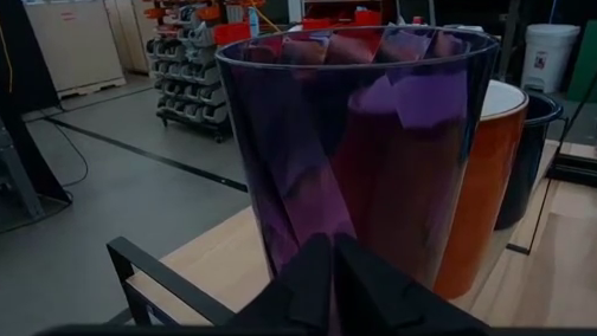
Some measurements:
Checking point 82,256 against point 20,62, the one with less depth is point 82,256.
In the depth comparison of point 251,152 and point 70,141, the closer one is point 251,152.
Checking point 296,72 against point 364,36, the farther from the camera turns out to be point 364,36.
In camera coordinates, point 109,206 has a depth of 7.3 ft.
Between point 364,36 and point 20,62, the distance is 15.1 ft.
